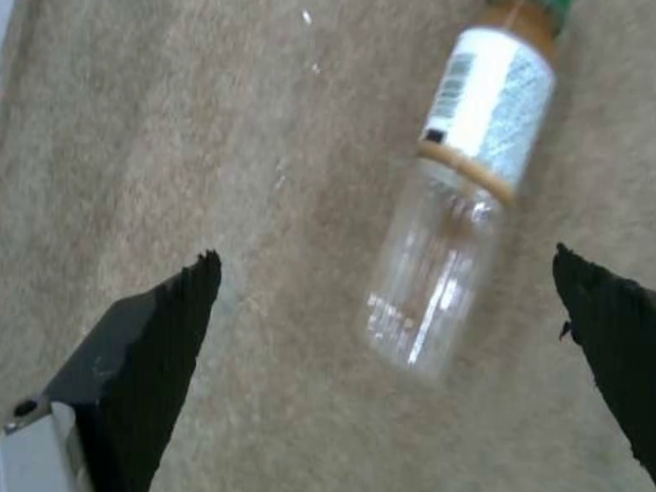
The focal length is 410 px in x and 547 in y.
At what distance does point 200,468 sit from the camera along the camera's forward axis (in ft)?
0.891

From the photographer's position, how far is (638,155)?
0.648ft

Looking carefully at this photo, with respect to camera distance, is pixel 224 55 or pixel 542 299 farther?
pixel 224 55

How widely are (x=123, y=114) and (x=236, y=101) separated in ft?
0.306

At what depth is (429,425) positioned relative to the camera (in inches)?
8.80

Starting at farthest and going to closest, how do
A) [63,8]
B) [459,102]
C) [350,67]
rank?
[63,8] → [350,67] → [459,102]

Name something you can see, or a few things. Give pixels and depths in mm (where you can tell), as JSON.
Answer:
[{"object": "white label", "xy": [492, 105], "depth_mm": 186}, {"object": "little clear bottle", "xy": [457, 209]}]

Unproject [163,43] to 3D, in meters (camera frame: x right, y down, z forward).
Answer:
(-0.116, -0.107, 0.304)

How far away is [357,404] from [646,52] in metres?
0.208

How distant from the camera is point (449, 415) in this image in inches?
8.67

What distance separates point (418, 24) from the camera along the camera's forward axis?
9.51 inches

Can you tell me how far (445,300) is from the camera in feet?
0.734

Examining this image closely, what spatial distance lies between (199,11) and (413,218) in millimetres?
186

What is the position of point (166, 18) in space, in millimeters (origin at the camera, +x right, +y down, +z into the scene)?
(-114, -121, 304)

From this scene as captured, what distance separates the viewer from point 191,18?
0.975 ft

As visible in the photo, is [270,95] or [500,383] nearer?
[500,383]

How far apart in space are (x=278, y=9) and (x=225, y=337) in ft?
0.539

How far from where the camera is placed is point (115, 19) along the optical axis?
1.051 ft
